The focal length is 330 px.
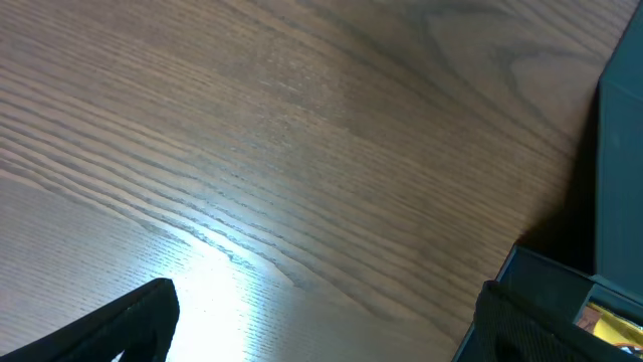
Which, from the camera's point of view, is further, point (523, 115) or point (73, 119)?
point (523, 115)

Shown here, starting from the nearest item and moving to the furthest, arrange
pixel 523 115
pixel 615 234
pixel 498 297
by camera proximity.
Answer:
pixel 498 297 < pixel 615 234 < pixel 523 115

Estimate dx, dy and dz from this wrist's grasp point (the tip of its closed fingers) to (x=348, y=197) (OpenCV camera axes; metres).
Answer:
(0.022, -0.020, 0.186)

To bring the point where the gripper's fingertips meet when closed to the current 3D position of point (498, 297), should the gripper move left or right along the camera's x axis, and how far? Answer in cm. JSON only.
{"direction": "right", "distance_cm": 4.6}

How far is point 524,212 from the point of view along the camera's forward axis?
0.295 meters

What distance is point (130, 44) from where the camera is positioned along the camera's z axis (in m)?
0.257

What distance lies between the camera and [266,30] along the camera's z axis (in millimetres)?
263

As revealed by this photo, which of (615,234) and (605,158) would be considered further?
(605,158)

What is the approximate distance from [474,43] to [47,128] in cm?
35.9

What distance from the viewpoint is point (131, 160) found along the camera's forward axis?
26.6cm

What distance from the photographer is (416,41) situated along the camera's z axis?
273mm

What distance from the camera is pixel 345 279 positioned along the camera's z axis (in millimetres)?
289

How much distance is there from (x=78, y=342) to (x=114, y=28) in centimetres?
27.4

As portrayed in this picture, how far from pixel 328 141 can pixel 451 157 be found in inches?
4.30

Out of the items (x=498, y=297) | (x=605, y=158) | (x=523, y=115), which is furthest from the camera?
(x=523, y=115)

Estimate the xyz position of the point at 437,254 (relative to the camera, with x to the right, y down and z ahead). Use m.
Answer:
(0.102, 0.066, 0.293)

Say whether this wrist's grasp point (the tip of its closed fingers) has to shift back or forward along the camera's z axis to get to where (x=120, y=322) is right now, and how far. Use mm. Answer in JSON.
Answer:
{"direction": "back", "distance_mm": 24}

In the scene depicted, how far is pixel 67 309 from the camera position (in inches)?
10.80

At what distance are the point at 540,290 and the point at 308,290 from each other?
0.612ft

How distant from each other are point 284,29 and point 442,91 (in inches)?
5.58

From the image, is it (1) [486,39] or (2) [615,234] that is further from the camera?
(1) [486,39]

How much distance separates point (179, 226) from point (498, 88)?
0.298 metres

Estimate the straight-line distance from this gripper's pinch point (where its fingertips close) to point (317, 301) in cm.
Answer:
20.7

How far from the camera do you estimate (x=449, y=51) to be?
0.275 metres

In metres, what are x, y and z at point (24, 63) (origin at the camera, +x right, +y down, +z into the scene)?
(-0.234, -0.092, 0.253)

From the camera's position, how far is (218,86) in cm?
26.5

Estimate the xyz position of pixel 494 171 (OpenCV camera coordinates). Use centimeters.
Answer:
(15.2, -0.9, 28.9)
